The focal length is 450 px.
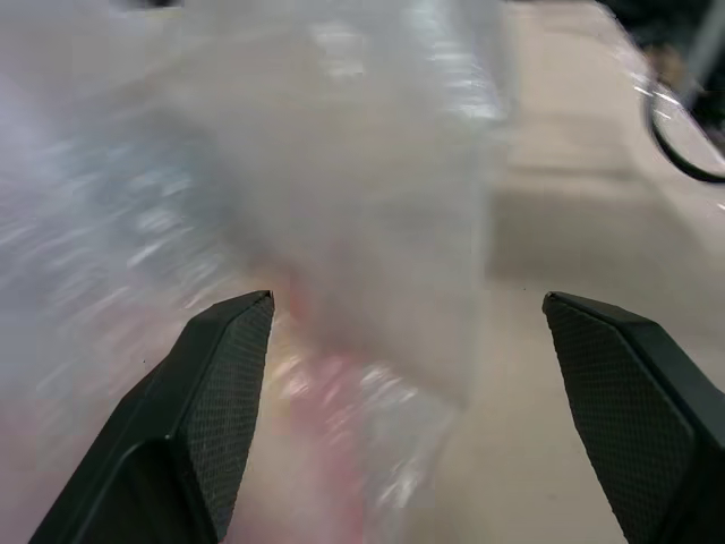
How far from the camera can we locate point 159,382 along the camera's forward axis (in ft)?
0.208

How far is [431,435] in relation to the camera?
0.463ft

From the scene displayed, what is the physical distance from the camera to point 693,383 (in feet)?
0.204

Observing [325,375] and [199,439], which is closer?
[199,439]

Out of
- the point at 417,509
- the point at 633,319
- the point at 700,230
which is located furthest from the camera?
the point at 700,230

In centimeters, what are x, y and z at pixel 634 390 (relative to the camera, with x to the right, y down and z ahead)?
(4.2, 1.8, 6.8)

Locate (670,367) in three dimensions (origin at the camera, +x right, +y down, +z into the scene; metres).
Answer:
(0.045, 0.014, 0.065)

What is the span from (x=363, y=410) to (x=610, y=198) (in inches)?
6.66

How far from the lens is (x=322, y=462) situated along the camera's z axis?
13.9 cm

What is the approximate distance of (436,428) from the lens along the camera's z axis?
0.143 metres

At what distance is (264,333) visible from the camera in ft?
0.310

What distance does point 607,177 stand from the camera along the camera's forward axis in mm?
238

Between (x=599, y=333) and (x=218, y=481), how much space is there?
6.8 centimetres

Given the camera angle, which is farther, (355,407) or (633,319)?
(355,407)

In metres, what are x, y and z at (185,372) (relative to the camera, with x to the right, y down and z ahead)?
(-0.026, 0.015, 0.065)

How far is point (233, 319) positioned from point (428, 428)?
90 mm

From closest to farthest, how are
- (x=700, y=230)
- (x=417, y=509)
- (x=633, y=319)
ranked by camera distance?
(x=633, y=319) < (x=417, y=509) < (x=700, y=230)

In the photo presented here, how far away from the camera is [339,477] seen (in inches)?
5.31

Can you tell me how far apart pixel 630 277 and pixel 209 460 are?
0.188 meters

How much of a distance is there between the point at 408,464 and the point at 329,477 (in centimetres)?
2.4

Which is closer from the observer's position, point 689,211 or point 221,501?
point 221,501

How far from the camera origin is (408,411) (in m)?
0.149
